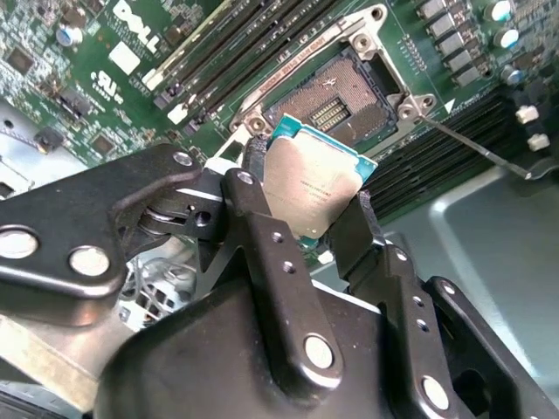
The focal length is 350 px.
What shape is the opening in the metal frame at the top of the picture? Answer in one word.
Rectangular
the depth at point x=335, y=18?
6.7 inches.
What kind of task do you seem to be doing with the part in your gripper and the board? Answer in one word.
Assembly
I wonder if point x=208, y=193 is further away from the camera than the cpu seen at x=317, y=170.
Nope.
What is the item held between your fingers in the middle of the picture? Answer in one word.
Processor
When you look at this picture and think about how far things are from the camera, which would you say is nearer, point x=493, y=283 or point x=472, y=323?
Point x=472, y=323.
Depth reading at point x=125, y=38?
7.0 inches.
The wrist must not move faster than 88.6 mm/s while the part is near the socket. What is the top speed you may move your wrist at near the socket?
The top wrist speed near the socket is 88.6 mm/s.
